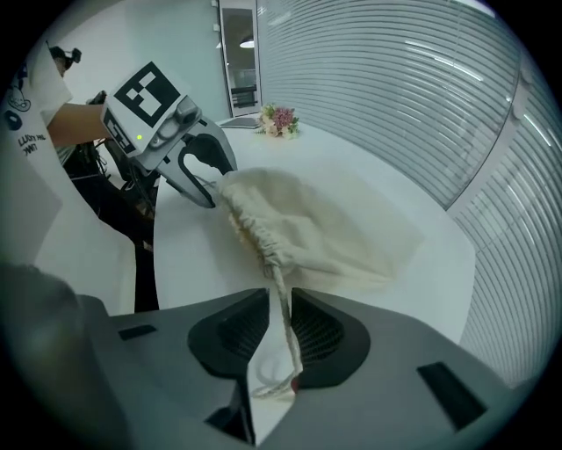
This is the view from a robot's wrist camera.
For the log: distance between pixel (x=316, y=159) and pixel (x=344, y=234)?
A: 11 centimeters B: 22 centimeters C: 88 centimeters D: 44 centimeters
B
I'd like the distance from the camera to pixel (x=354, y=264).
A: 15 centimeters B: 11 centimeters
A
Okay, how far behind pixel (x=355, y=293) does pixel (x=344, y=234) sit? A rough figure will do.
4 centimeters
What depth does the camera see pixel (x=320, y=189) at?
A: 12 centimeters B: 23 centimeters C: 47 centimeters D: 94 centimeters
B
What is the distance between the camera and pixel (x=320, y=132)?
A: 173 centimeters B: 341 centimeters C: 88 centimeters D: 44 centimeters
D
What's the z-distance of pixel (x=181, y=135) from the camera?
A: 12 centimeters B: 25 centimeters
A
